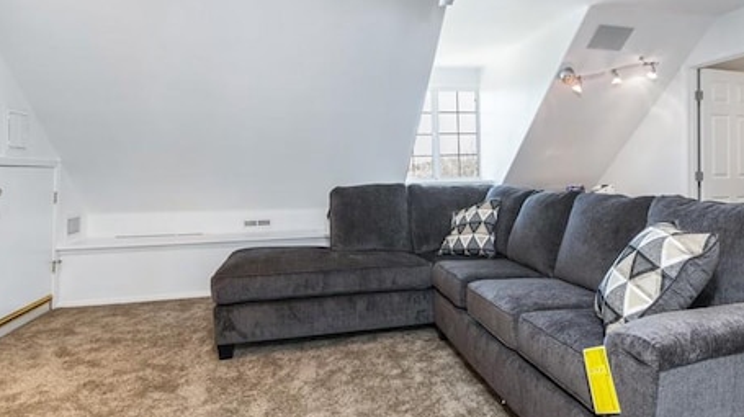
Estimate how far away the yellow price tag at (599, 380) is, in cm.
143.6
